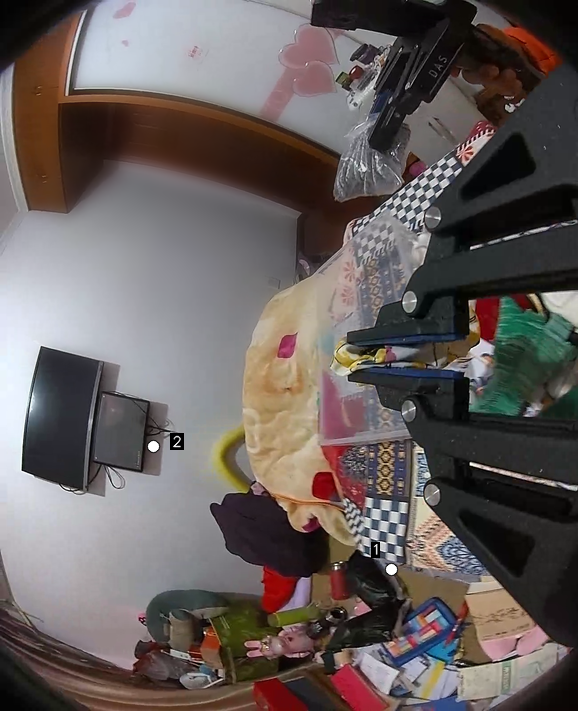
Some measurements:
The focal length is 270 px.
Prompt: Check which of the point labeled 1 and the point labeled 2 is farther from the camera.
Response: point labeled 2

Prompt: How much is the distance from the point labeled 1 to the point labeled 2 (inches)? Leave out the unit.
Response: 52.0

